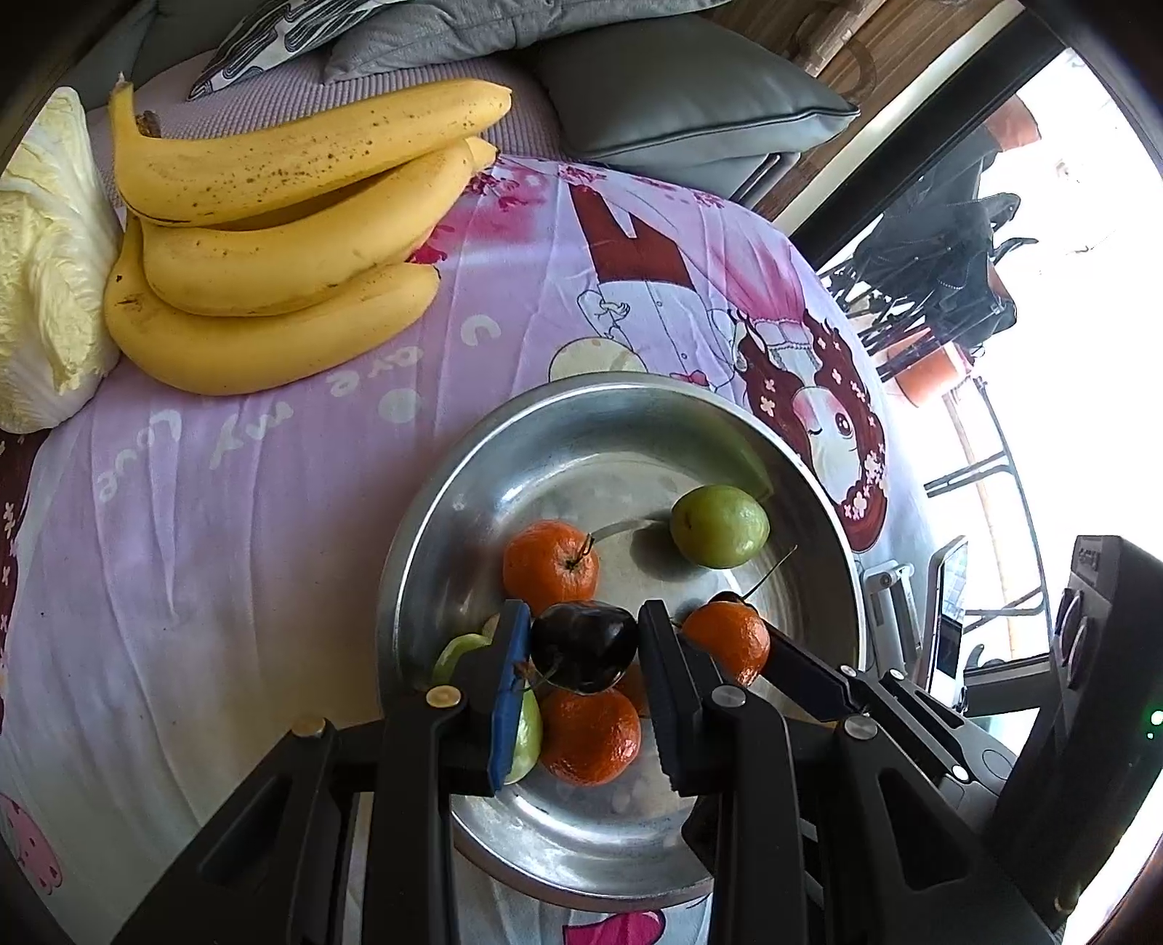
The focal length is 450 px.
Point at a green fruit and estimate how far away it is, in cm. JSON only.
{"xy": [720, 526], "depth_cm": 18.6}
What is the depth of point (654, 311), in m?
0.263
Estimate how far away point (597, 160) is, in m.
0.316
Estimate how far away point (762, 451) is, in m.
0.220
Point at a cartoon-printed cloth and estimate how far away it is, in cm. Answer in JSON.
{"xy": [236, 595], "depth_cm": 13.3}
